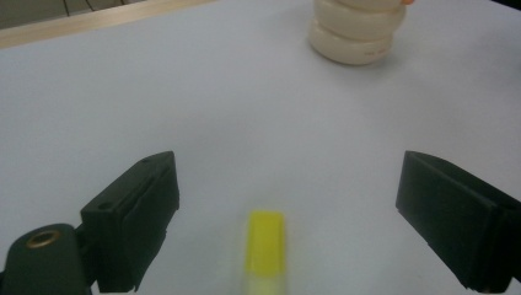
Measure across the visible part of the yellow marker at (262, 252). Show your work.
Actual size ≈ 2.4 cm
Edge pixels: (246, 252), (284, 252)
Apparent size = 284 - 246 = 38 px
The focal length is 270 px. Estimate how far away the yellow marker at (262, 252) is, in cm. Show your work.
Distance = focal length * actual size / apparent size = 270 * 2.4 / 38 = 17.1 cm
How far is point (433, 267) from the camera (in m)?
0.177
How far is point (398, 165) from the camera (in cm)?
22.9
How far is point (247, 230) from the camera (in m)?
0.185
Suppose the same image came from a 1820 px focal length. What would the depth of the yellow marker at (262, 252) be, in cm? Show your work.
Distance = focal length * actual size / apparent size = 1820 * 2.4 / 38 = 114.9 cm
